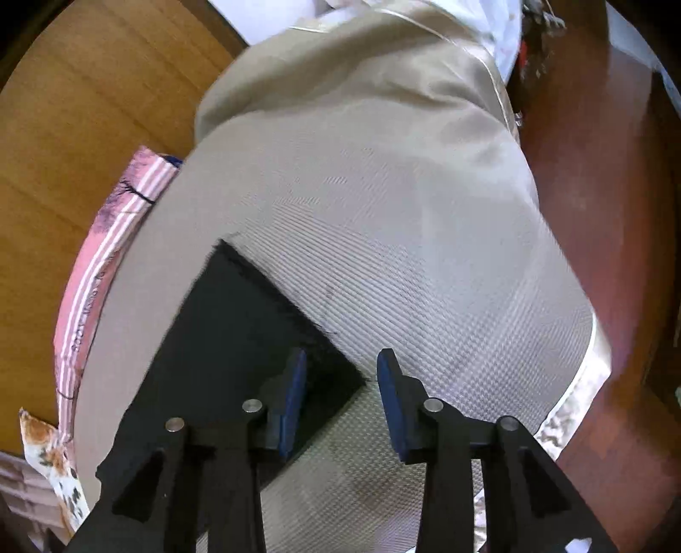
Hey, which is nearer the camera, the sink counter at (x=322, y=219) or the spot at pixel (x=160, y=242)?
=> Not in this picture
Quick one: the spot at pixel (x=301, y=177) nearer the lens than the beige textured bed cover at (x=425, y=255)? (Y/N)
=> N
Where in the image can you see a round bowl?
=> Round bowl not found
